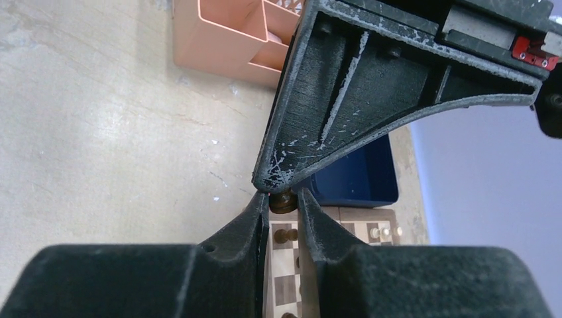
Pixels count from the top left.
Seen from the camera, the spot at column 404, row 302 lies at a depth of 1.2 in.
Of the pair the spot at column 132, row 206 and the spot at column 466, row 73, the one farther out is the spot at column 132, row 206.
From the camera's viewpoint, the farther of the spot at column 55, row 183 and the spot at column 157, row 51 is the spot at column 157, row 51.
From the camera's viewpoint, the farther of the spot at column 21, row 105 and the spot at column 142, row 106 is the spot at column 142, row 106.
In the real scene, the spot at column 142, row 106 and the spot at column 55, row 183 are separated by 4.5 in, point to point.
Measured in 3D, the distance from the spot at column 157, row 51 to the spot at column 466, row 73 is 13.4 in.
